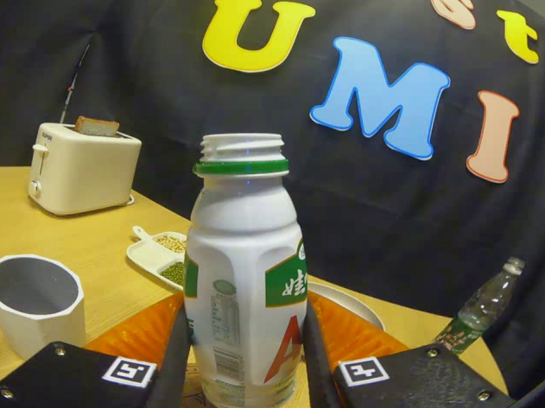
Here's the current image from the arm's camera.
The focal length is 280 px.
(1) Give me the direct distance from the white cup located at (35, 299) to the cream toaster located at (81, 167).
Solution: 31.3 cm
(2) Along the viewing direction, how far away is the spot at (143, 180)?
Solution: 74.1 cm
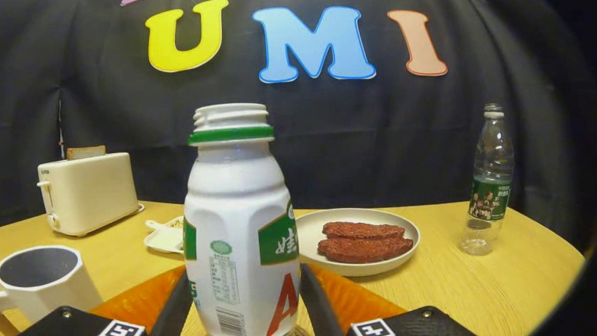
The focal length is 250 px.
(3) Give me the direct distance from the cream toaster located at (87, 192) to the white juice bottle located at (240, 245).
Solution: 44.4 cm
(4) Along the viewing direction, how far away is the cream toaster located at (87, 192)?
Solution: 34.0 cm
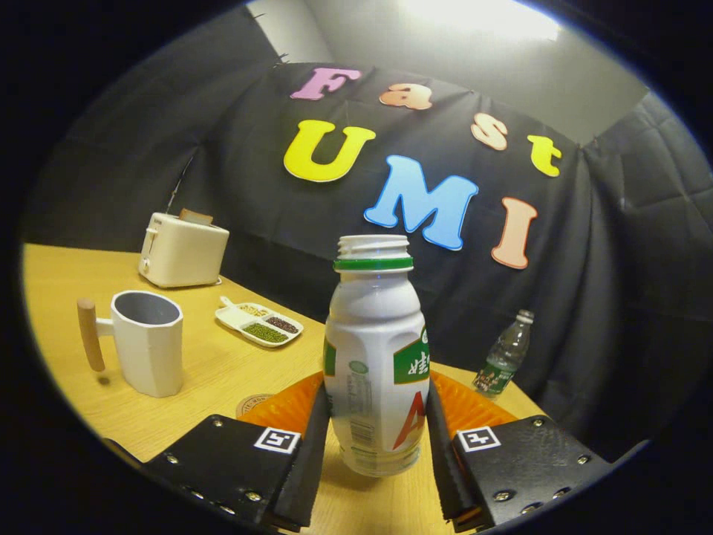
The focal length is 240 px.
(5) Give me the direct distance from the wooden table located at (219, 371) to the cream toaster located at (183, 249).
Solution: 33.8 cm
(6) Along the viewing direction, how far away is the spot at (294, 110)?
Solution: 73.5 cm
